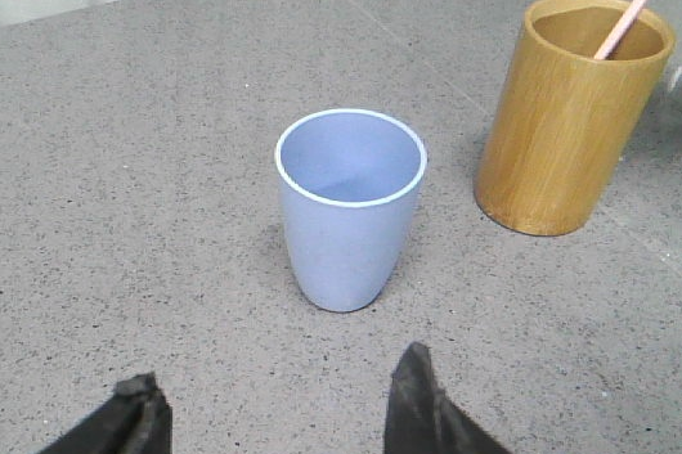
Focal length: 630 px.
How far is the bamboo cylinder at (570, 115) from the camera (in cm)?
36.2
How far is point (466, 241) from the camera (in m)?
0.429
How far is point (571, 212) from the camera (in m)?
0.416
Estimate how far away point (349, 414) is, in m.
0.346
